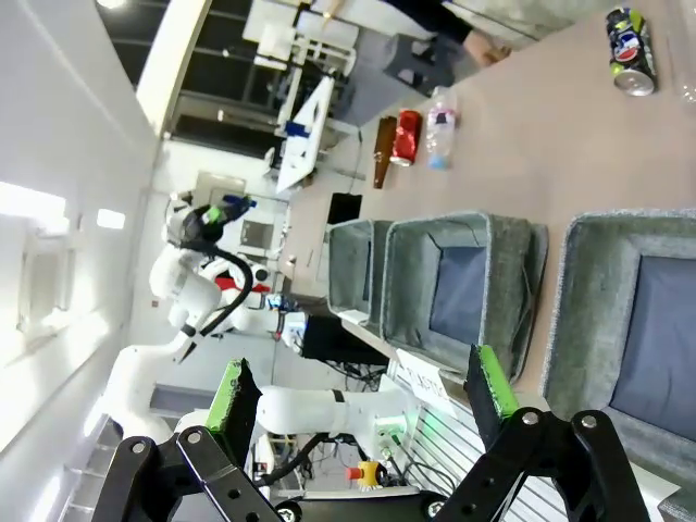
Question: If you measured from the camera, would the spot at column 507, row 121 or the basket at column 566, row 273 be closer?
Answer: the basket at column 566, row 273

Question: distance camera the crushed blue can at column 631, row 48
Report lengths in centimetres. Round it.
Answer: ~25 centimetres

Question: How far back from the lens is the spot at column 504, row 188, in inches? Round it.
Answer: ~21 inches

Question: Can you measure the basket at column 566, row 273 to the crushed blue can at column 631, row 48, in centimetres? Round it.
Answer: ~23 centimetres

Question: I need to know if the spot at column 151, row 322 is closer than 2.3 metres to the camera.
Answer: no

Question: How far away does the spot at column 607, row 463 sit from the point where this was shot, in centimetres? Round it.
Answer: ~7 centimetres

